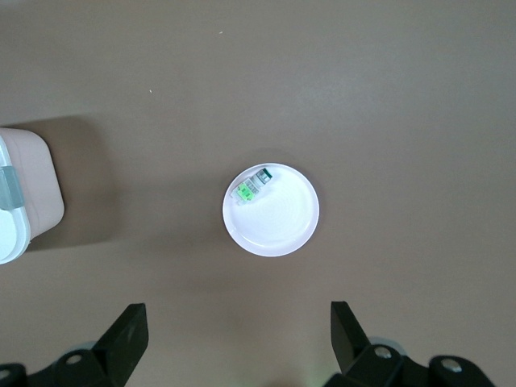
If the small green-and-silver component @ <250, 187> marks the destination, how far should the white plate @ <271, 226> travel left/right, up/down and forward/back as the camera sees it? left 40 millimeters, up 76 millimeters, back 39 millimeters
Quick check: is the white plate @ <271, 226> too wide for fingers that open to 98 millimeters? yes
